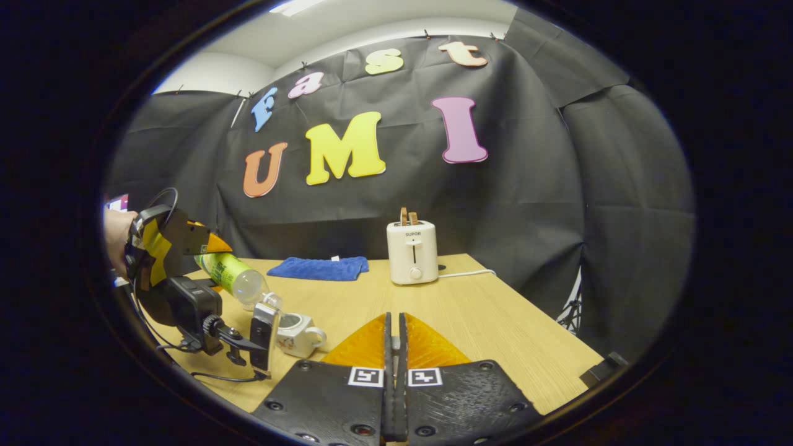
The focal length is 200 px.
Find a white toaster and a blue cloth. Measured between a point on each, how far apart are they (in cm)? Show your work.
White toaster: at (411, 237), depth ≈ 49.4 cm
Blue cloth: at (298, 268), depth ≈ 66.9 cm
Offset across the image ≈ 40.1 cm
Depth offset = 66.9 - 49.4 = 17.5 cm
Straight-line distance = sqrt(offset across the image^2 + depth offset^2) = sqrt(40.1^2 + 17.5^2) = 43.8 cm
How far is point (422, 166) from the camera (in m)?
0.676
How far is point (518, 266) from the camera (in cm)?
66.6
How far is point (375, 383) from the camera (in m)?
0.064
